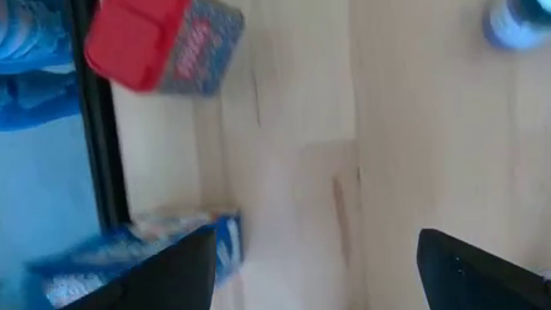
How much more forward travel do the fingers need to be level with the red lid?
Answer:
approximately 124 millimetres
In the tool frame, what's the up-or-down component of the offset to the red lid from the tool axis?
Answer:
51 millimetres up
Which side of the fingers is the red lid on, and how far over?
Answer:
91 millimetres to the left
